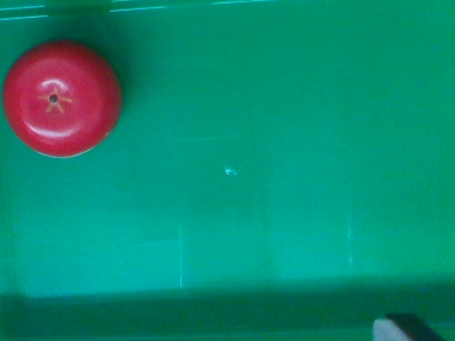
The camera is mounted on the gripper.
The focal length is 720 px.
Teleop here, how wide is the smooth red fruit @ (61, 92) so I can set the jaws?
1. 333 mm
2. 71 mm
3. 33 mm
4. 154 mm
2.
